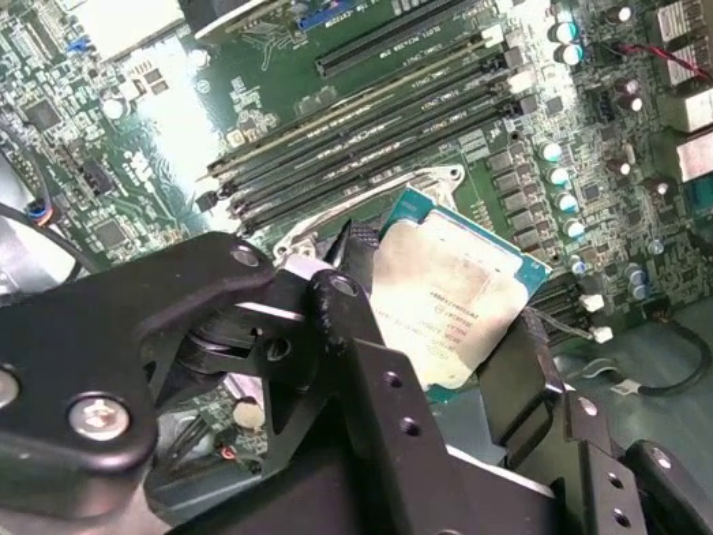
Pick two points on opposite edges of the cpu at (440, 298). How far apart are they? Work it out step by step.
Physical span ≈ 4.3 cm
Endpoints: (372, 258), (502, 336)
Apparent span = √((502 − 372)² + (336 − 258)²) = 152 px
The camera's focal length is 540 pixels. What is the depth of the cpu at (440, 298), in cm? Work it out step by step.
Depth = focal length × physical span ÷ apparent span = 540 × 4.3 ÷ 152 = 15.3 cm
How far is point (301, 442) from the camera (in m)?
0.096
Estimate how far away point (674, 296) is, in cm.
29.5
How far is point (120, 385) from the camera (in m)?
0.067
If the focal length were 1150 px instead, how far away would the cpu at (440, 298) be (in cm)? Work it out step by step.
Depth = focal length × physical span ÷ apparent span = 1150 × 4.3 ÷ 152 = 32.5 cm
